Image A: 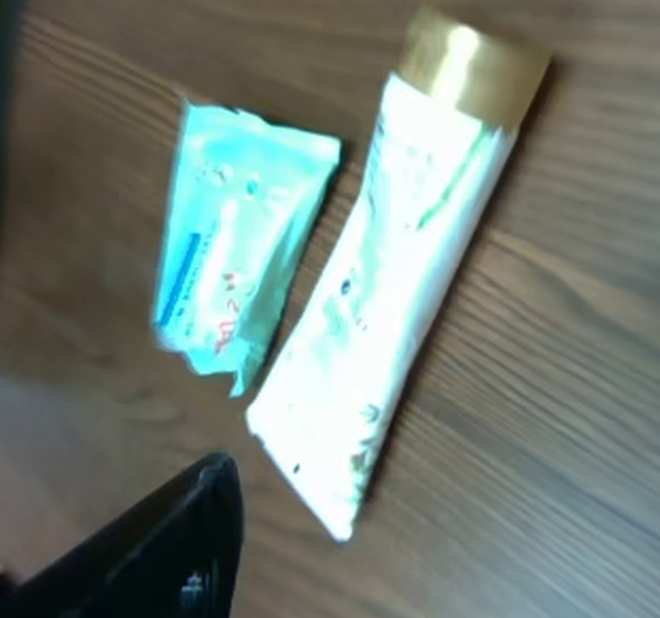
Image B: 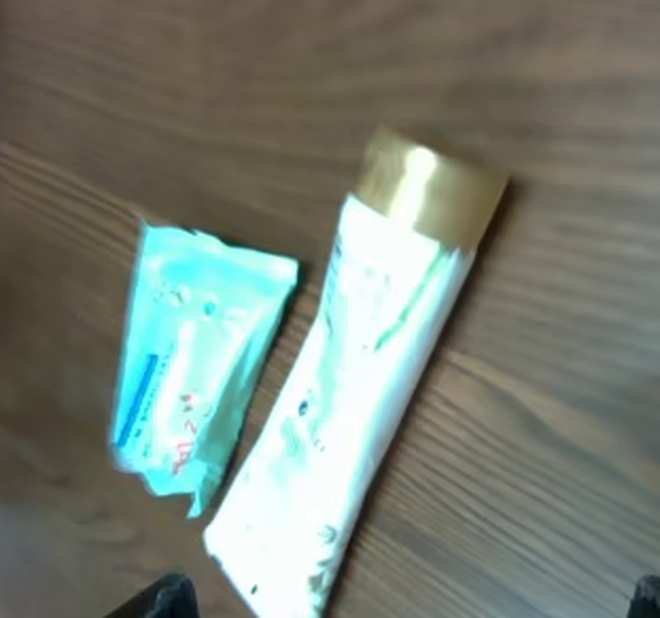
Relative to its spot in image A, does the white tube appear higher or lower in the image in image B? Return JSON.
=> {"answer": "lower"}
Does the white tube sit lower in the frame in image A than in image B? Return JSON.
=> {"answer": "no"}
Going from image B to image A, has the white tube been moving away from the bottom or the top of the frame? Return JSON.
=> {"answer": "the bottom"}
